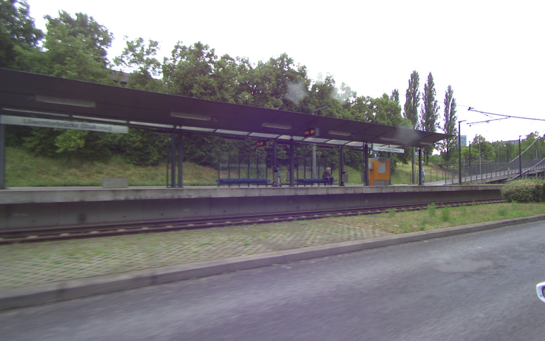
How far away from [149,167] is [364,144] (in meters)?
22.2

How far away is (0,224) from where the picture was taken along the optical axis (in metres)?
8.16

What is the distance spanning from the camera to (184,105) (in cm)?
1120

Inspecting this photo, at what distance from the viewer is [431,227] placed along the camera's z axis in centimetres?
749

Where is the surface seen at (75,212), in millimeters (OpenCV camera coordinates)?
(-6241, 1277, 9035)

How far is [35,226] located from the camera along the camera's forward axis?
841 cm

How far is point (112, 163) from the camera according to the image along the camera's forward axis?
2875 cm

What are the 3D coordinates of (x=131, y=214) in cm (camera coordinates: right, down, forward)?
(-484, 147, 979)

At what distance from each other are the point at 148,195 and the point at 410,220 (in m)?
8.25

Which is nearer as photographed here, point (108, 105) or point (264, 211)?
point (108, 105)

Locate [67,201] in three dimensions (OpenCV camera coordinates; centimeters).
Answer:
(-639, 93, 893)

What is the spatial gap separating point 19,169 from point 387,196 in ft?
93.4

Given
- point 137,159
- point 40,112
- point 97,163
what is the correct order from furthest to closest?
1. point 137,159
2. point 97,163
3. point 40,112

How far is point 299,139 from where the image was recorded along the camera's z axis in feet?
59.7

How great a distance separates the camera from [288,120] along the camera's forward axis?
13849mm

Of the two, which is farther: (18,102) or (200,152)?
(200,152)

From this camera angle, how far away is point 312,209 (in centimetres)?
1329

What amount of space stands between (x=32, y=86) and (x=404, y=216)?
41.0ft

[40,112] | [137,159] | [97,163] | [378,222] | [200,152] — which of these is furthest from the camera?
[200,152]

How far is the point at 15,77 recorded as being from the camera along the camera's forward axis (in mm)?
8462

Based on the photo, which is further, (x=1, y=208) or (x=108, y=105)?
(x=108, y=105)

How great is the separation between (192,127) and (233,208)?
4900mm

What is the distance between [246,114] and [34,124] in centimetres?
787
